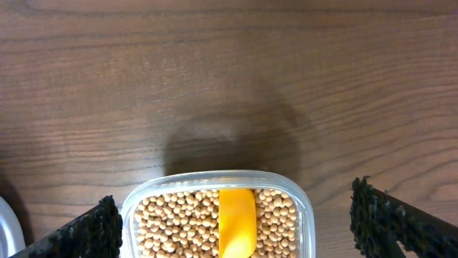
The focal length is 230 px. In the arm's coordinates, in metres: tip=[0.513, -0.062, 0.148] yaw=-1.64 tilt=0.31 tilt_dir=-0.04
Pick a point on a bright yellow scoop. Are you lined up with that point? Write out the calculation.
Bright yellow scoop: pixel (237, 208)
Spot straight below the gripper: (229, 143)
Gap right in the picture: about 0.008 m
Gap up in the picture: about -0.041 m
Picture right, in the arm's axes = (cos(yaw), sin(yaw)) = (cos(-1.64), sin(-1.64)) = (-0.069, -0.998)
Picture up, in the arm's axes = (-sin(yaw), cos(yaw)) = (0.998, -0.069)
Move = gap right * picture right + gap up * picture up = 0.008 * (-0.069, -0.998) + (-0.041) * (0.998, -0.069) = (-0.041, -0.005) m
Goal = tip + move = (0.513, -0.062) + (-0.041, -0.005) = (0.472, -0.067) m
Length of the move = sqrt((-0.041)^2 + (-0.005)^2) = 0.041 m
Lined up (within 0.02 m)? 0.041 >= 0.02, so no
